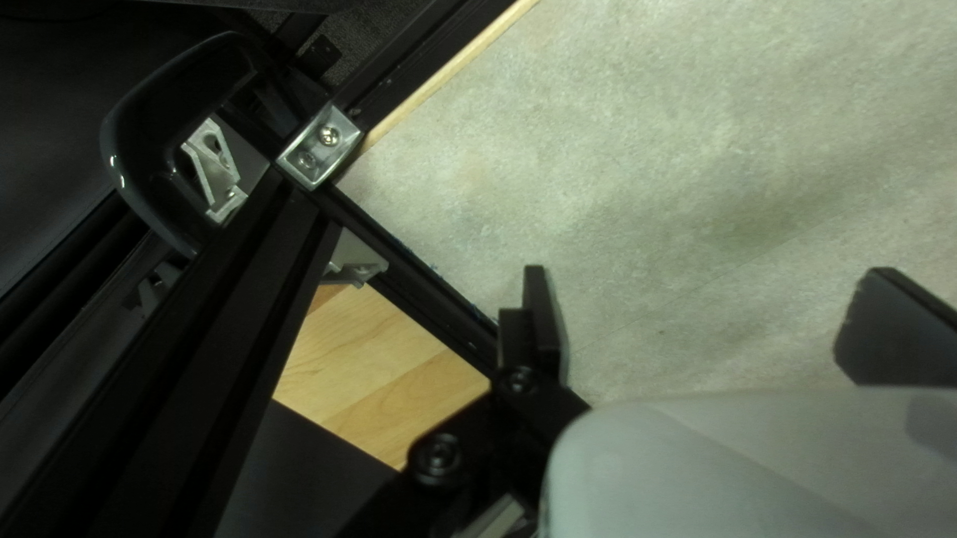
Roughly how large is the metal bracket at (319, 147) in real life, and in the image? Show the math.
Physical size ≈ 3.4 cm
Endpoints: (293, 176), (348, 118)
Size in pixels = √((348 − 293)² + (176 − 118)²) = 80 px
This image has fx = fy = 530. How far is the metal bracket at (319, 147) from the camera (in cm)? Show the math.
Depth = focal length × physical size ÷ size in pixels = 530 × 3.4 ÷ 80 = 22.5 cm
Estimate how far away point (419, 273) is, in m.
0.270
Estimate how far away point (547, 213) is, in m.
0.258
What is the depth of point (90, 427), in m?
0.126
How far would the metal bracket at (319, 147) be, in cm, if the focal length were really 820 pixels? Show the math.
Depth = focal length × physical size ÷ size in pixels = 820 × 3.4 ÷ 80 = 34.9 cm
